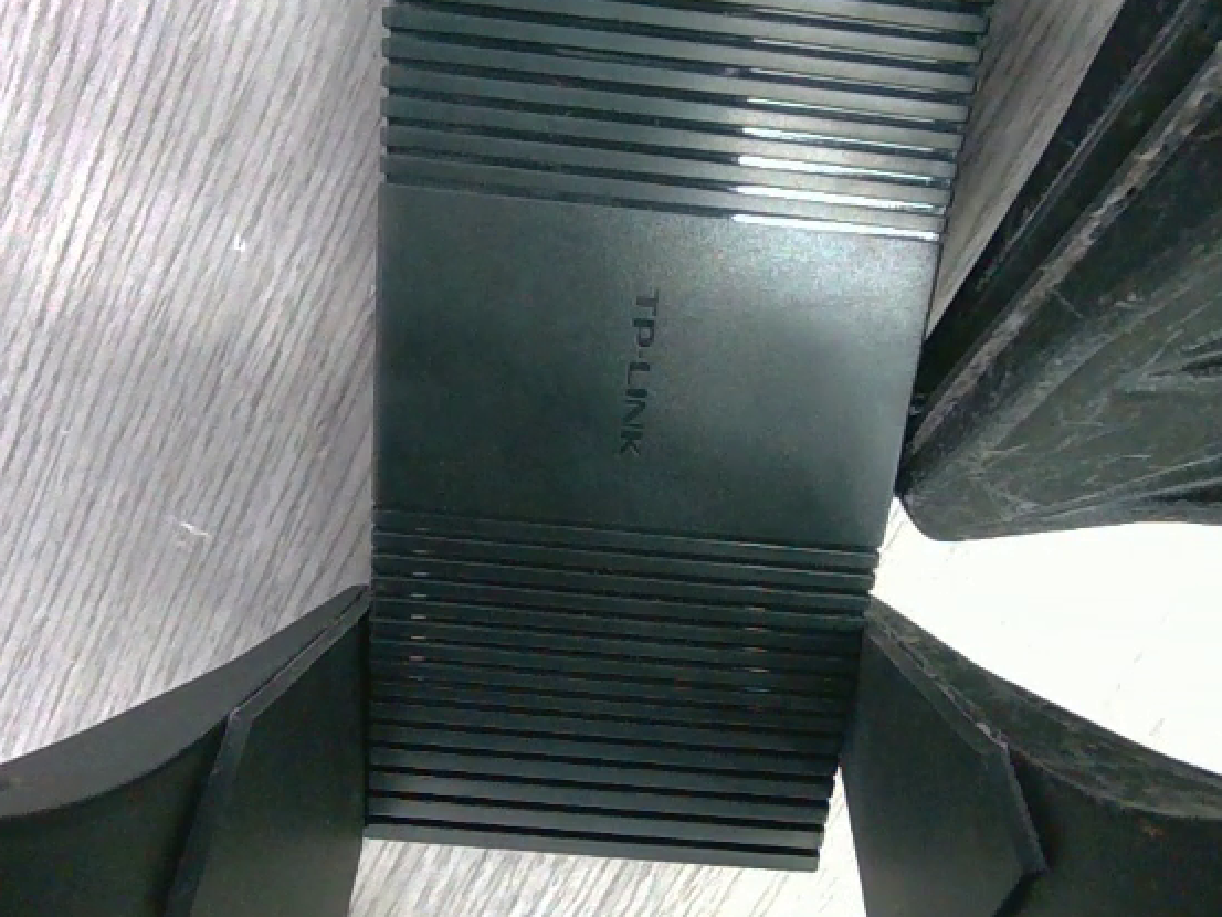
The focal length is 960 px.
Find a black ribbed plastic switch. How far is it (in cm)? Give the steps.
Pixel: (677, 122)
Edge pixels: (379, 400), (904, 413)
Apparent size = √((904 - 379)² + (413 - 400)²) = 525 px
Real size ≈ 6.4 cm
Distance from the camera = focal length · real size / apparent size = 960 · 6.4 / 525 = 11.7 cm
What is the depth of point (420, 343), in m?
0.113
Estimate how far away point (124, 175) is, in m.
0.128
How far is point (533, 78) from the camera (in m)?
0.105
